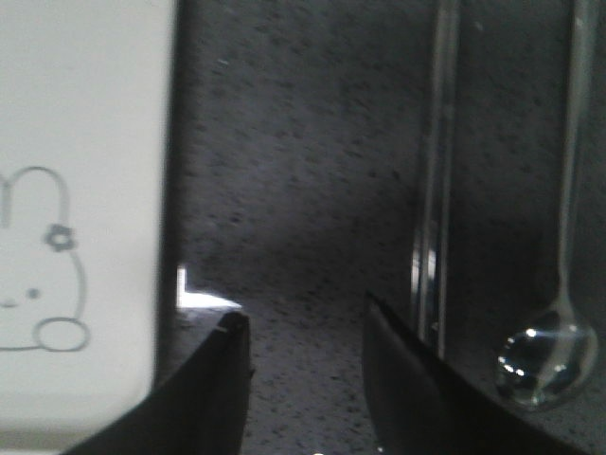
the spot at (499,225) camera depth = 18.2 cm.
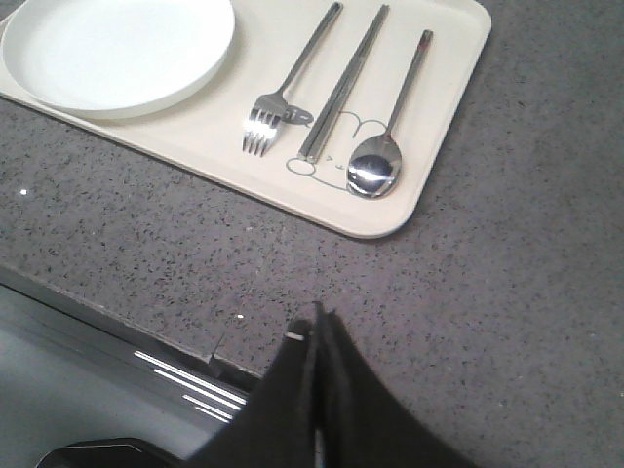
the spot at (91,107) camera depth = 37.0 cm.
